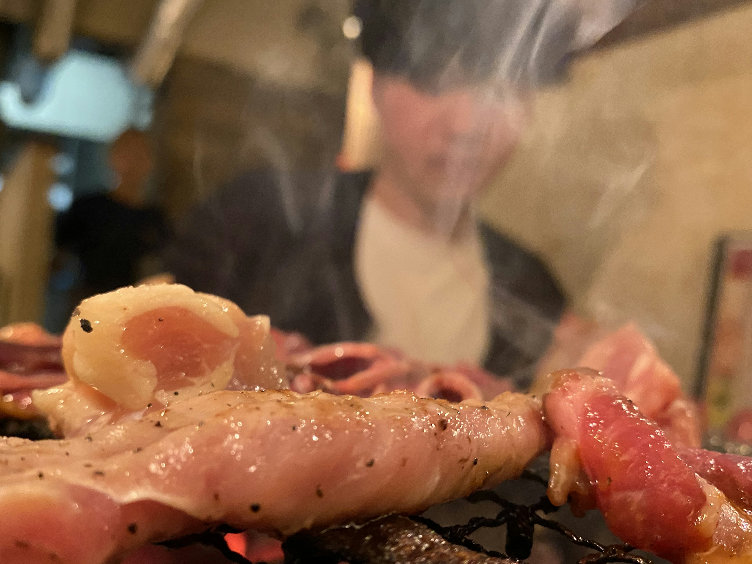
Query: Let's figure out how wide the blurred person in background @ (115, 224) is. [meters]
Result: 0.39 m
